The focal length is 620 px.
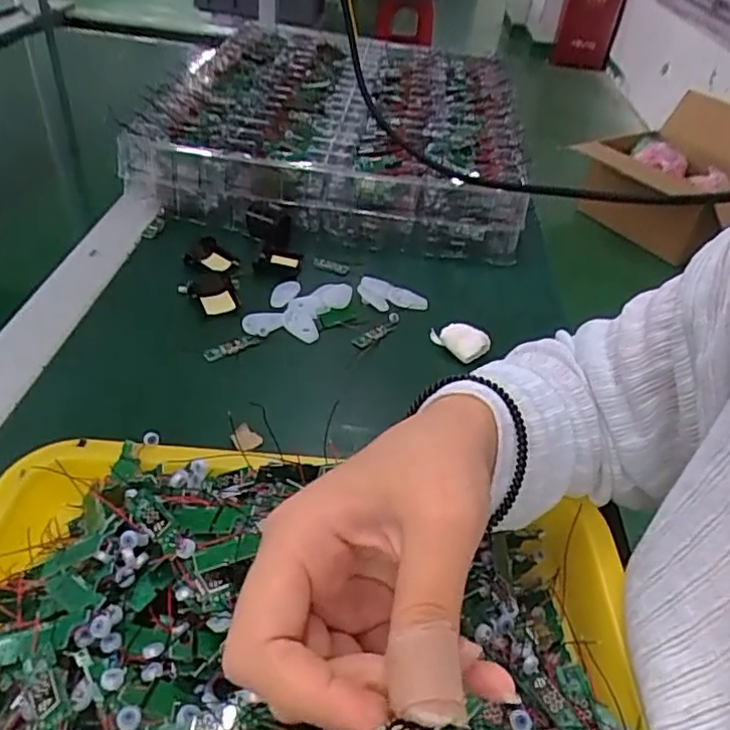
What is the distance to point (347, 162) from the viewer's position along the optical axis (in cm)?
62.6

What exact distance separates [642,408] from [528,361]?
63 millimetres

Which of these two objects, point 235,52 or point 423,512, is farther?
point 235,52

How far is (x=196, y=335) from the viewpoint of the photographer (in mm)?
478

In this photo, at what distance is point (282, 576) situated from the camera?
159 millimetres

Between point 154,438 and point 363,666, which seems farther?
point 154,438

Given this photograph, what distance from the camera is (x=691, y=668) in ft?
0.81

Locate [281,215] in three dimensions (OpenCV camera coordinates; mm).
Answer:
(-84, -149, 616)

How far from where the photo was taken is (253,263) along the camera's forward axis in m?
0.56

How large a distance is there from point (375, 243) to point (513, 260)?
0.456 ft

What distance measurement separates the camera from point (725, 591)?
243 millimetres

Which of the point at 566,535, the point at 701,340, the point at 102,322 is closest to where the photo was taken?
the point at 701,340

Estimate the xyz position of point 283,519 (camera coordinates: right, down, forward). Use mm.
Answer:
(-23, 43, 171)

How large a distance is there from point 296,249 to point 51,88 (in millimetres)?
859

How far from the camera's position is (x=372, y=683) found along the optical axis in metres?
0.16

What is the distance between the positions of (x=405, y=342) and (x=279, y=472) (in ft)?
0.74

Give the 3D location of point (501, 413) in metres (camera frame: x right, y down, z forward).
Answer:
(0.052, 0.019, 0.234)

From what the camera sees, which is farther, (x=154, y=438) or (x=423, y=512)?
(x=154, y=438)

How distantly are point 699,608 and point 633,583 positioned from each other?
0.04 meters

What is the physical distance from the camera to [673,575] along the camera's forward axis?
266 millimetres

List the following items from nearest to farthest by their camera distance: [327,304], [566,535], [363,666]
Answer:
[363,666] → [566,535] → [327,304]

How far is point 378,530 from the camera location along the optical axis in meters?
0.18

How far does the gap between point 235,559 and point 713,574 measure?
0.20 meters
